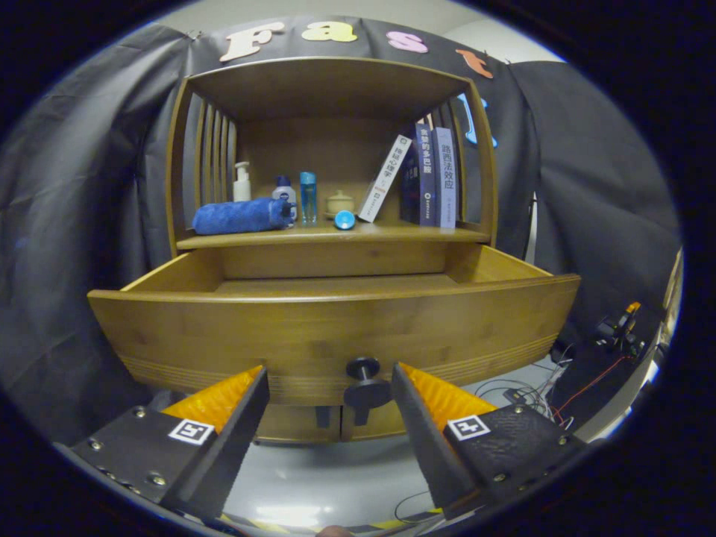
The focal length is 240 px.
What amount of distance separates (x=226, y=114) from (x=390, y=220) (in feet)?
1.847

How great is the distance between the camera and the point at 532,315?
0.203 metres

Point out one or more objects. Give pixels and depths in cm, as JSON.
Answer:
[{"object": "small lidded pot", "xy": [341, 201], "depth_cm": 56.8}, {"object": "dark knob", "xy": [365, 387], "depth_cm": 14.6}, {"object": "cabinet", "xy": [333, 149], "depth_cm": 62.4}, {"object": "drawer", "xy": [333, 328], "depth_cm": 16.6}, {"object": "countertop", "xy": [400, 233], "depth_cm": 37.9}, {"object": "rolled blue towel", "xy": [241, 216], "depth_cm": 36.7}]

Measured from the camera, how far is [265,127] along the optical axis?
0.564m

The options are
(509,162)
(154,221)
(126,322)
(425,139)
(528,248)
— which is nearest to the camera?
(126,322)

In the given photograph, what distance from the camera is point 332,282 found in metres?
0.471

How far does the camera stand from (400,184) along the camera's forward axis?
64.5 centimetres

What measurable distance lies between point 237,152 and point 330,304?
67.1 cm

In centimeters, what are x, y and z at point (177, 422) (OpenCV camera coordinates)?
(-6.8, 6.8, 5.5)

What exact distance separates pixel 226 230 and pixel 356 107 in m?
0.514

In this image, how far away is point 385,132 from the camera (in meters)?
0.629

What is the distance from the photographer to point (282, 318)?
0.516 ft

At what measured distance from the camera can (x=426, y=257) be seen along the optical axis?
0.515m

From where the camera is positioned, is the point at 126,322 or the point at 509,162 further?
the point at 509,162

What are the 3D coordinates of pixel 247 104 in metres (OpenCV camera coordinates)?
(-0.257, -0.478, 0.426)

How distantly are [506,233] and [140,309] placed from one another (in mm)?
1121

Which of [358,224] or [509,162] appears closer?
[358,224]

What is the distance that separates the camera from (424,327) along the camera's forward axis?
17.9 cm
